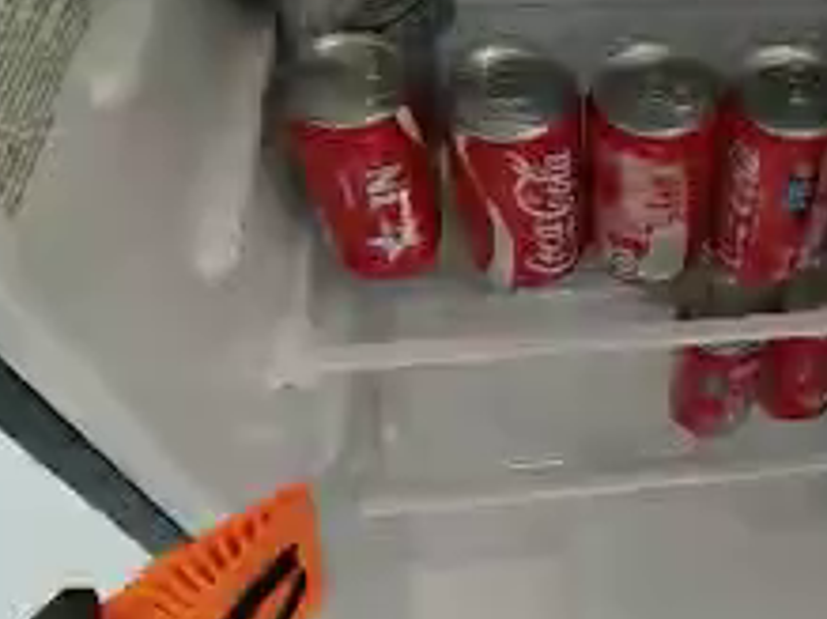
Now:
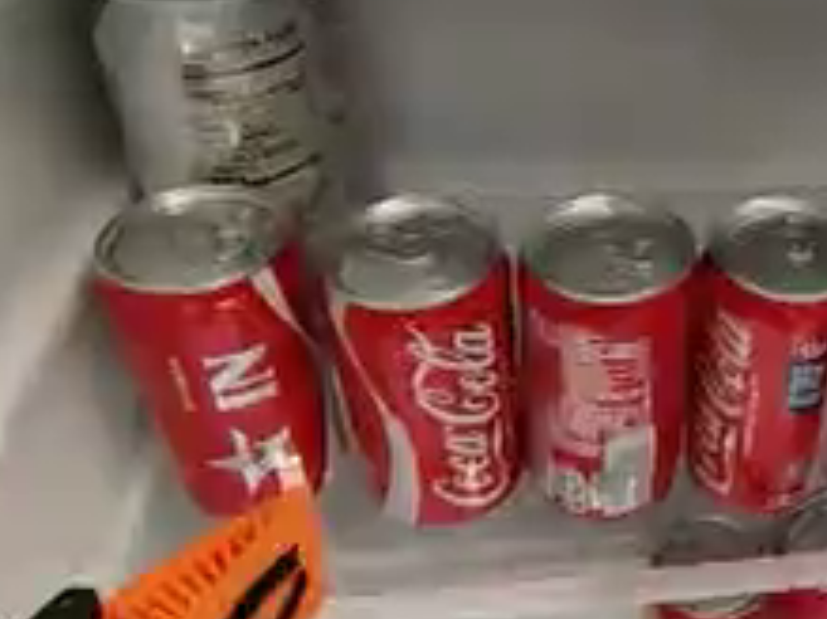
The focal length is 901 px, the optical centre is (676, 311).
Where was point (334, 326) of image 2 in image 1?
[456, 149]
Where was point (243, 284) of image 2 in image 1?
[390, 120]
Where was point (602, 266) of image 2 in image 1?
[650, 105]
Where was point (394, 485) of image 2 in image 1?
[495, 258]
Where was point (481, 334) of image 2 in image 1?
[562, 156]
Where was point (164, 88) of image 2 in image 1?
out of view
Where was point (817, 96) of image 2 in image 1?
out of view
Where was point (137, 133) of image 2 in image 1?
out of view
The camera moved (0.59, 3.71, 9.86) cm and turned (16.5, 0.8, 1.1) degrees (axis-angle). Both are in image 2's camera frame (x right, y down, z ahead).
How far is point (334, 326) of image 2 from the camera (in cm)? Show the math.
In image 1: (456, 149)
Lens distortion: small
Without the rotation = (456, 149) rotated by (-16.5, -0.8, -1.1) degrees = (444, 415)
Shift in x = 444 − 334 = 110 px
Pixels from centre = 444 − 676 = -232 px
Depth = (focal length × move right − pixels from centre × move ahead) ÷ shift = (901 × 0.59 − (-232) × 9.86) ÷ 110 = (531.59 − (-2287.52)) ÷ 110 = 2819.11 ÷ 110 = 25.6 cm
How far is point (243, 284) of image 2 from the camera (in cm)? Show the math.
In image 1: (390, 120)
Lens distortion: small
Without the rotation = (390, 120) rotated by (-16.5, -0.8, -1.1) degrees = (380, 388)
Shift in x = 380 − 243 = 137 px
Pixels from centre = 380 − 676 = -296 px
Depth = (focal length × move right − pixels from centre × move ahead) ÷ shift = (901 × 0.59 − (-296) × 9.86) ÷ 137 = (531.59 − (-2918.56)) ÷ 137 = 3450.15 ÷ 137 = 25.2 cm
